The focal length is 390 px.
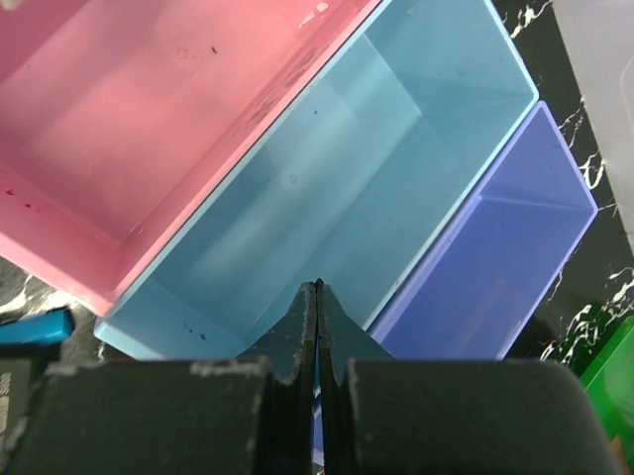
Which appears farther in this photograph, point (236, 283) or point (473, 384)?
point (236, 283)

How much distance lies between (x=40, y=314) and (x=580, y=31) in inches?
13.68

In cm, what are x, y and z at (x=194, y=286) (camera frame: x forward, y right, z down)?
(18.2, -5.9, 2.1)

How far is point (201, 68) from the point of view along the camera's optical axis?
6.53 inches

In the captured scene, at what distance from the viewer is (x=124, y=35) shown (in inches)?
5.96

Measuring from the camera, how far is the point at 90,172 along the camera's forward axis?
154mm

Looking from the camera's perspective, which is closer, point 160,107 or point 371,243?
point 160,107

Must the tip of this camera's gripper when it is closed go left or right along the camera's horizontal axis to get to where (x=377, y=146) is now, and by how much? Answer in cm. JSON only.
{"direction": "right", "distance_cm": 3.3}

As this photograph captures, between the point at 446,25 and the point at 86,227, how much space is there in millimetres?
176

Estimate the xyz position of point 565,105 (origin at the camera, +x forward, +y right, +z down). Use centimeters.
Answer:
(27.8, 17.7, -9.9)

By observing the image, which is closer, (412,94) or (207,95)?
(207,95)

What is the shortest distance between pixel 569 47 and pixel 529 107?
146mm

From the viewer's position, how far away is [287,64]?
0.17 meters

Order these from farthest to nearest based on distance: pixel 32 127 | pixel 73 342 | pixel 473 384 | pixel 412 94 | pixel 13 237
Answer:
pixel 412 94, pixel 73 342, pixel 32 127, pixel 13 237, pixel 473 384

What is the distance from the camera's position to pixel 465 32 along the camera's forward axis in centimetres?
16.7

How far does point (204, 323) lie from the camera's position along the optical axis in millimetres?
181

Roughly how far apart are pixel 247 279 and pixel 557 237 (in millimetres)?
167

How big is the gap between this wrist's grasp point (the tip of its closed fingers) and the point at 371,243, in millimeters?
48

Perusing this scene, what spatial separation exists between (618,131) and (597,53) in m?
0.06

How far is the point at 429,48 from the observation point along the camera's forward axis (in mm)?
185

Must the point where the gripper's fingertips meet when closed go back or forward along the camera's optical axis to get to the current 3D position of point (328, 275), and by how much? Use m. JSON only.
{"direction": "forward", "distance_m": 0.041}

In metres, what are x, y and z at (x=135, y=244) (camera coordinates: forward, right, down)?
(0.141, -0.068, 0.001)

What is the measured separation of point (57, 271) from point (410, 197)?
0.472ft

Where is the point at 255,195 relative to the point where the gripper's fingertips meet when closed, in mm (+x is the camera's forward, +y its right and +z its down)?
(36, -30, -42)

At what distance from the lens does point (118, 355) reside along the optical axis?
6.81 inches

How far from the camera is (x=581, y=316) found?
1.085ft

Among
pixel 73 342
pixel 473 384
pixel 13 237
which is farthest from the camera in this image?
pixel 73 342
